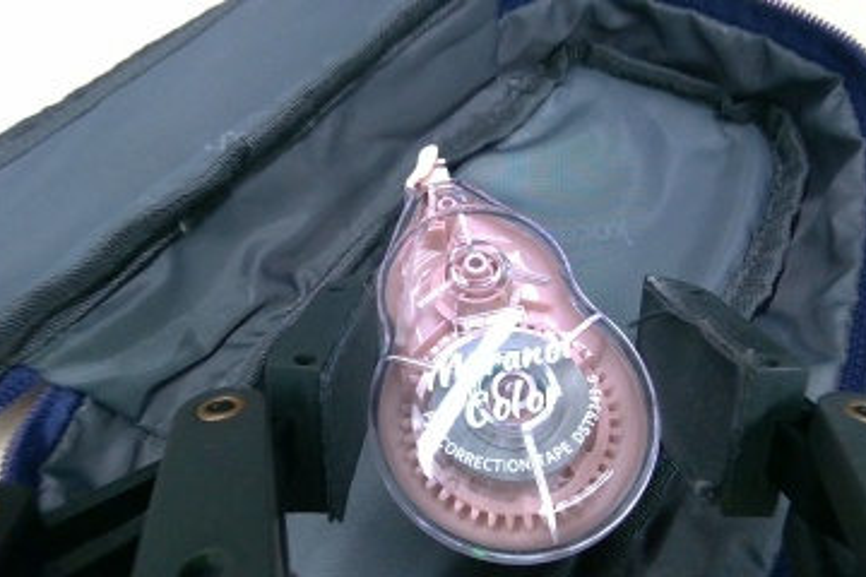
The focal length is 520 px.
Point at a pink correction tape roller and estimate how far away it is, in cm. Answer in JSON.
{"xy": [515, 419], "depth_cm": 8.0}
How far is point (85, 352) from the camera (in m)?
0.111
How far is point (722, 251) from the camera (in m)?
0.143
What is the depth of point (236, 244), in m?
0.130
